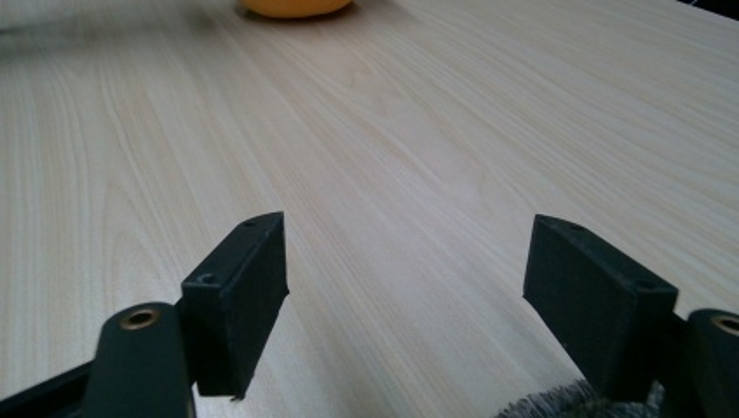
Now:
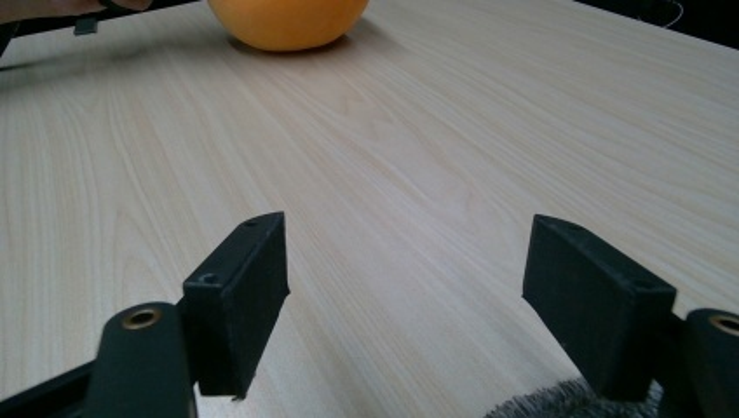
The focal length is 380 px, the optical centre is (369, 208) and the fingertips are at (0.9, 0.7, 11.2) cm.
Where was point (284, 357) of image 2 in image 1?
[284, 344]
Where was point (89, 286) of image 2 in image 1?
[77, 262]
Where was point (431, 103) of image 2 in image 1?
[442, 78]
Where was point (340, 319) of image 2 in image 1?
[344, 305]
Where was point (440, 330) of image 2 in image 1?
[449, 319]
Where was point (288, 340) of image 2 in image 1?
[288, 326]
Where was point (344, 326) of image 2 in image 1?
[347, 313]
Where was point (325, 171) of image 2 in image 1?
[329, 147]
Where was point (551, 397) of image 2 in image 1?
[569, 397]
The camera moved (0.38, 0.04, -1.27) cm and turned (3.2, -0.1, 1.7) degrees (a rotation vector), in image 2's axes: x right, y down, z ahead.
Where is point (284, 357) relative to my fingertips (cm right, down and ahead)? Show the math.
In image 1: (284, 344)
Lens distortion: small
With the camera's turn undone = (284, 344) rotated by (-3.2, 0.1, -1.7) degrees = (287, 371)
Parallax in y = 371 - 357 = 14 px
Pixels from centre = 371 - 208 = 163 px
Depth = (focal length * move down - pixels from centre * move ahead) / parallax = (380 * 0.04 - 163 * (-1.27)) / 14 = (15.2 - (-207.01)) / 14 = 222.21 / 14 = 15.9 cm
Right of the camera = (x - centre x) * depth / focal length = (284 - 369) * 15.9 / 380 = -3.6 cm
Down from the camera = (y - centre y) * depth / focal length = (357 - 208) * 15.9 / 380 = 6.2 cm
From the fingertips = (right, down, depth) - fingertips = (-3.6, 6.2, 15.9) - (0.9, 0.7, 11.2) = (-4.5, 5.5, 4.7) cm
Between the fingers? no
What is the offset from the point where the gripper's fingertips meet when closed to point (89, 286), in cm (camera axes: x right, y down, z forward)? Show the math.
In image 1: (77, 262)
Lens distortion: small
With the camera's turn undone = (77, 262) rotated by (-3.2, 0.1, -1.7) degrees = (77, 293)
Parallax in x = 77 - 89 = -12 px
Pixels from centre = 77 - 369 = -292 px
Depth = (focal length * move right - pixels from centre * move ahead) / parallax = (380 * 0.38 - (-292) * (-1.27)) / (-12) = (144.4 - 370.84) / (-12) = -226.44 / (-12) = 18.9 cm
Right of the camera = (x - centre x) * depth / focal length = (89 - 369) * 18.9 / 380 = -13.9 cm
Down from the camera = (y - centre y) * depth / focal length = (286 - 208) * 18.9 / 380 = 3.9 cm
From the fingertips = (right, down, depth) - fingertips = (-13.9, 3.9, 18.9) - (0.9, 0.7, 11.2) = (-14.8, 3.2, 7.7) cm
Between the fingers? no
